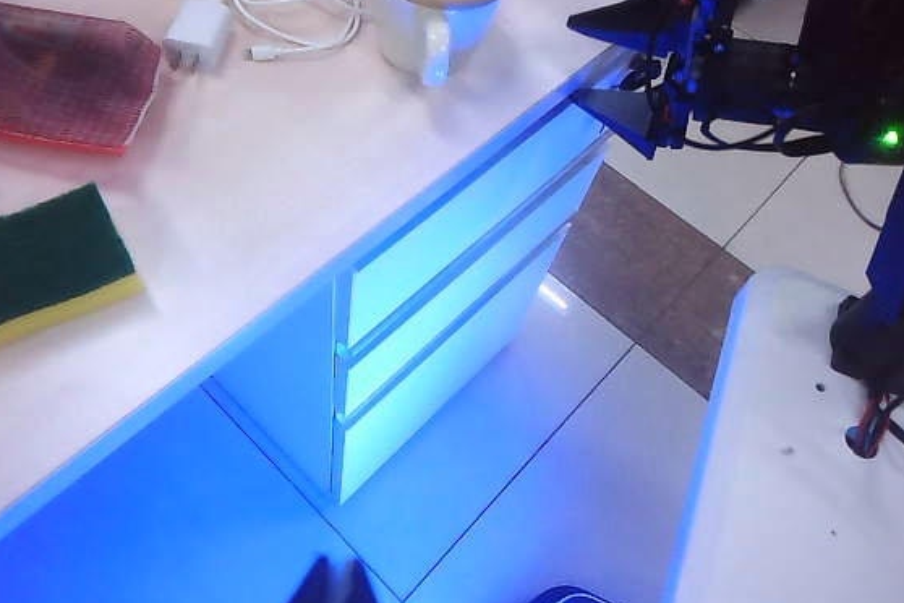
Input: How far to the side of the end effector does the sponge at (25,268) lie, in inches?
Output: left 8.1 inches
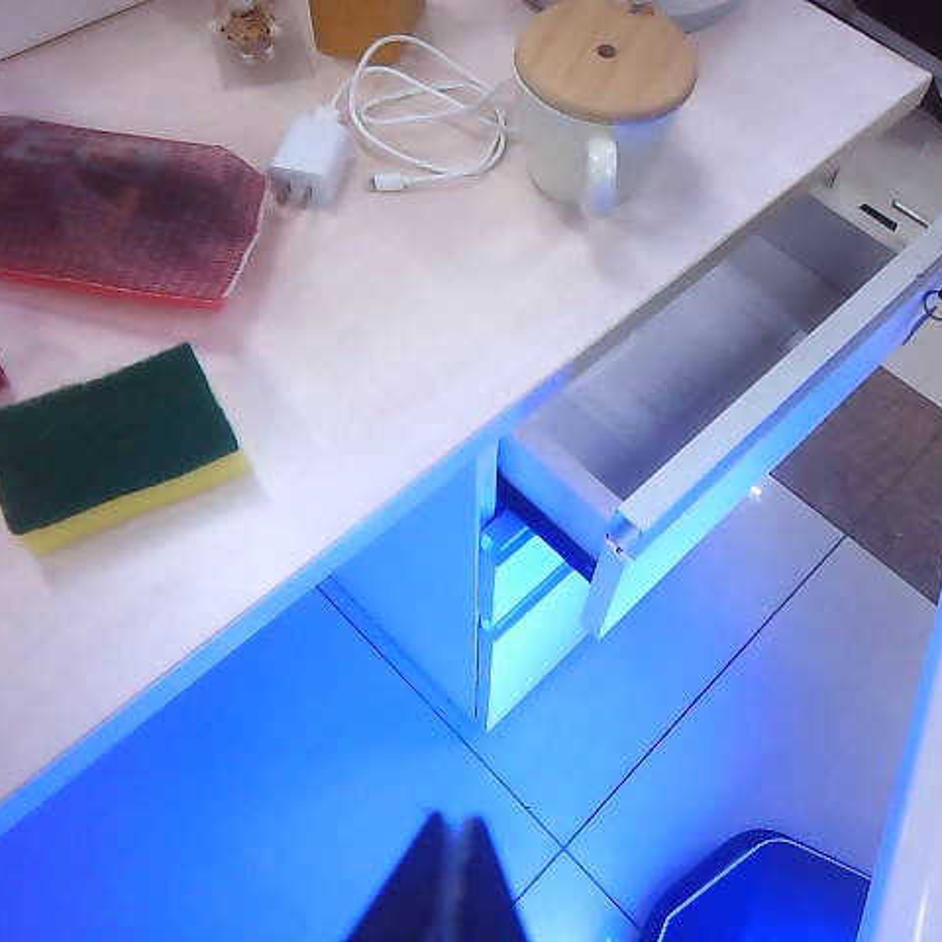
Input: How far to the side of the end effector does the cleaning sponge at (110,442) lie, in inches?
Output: left 7.6 inches
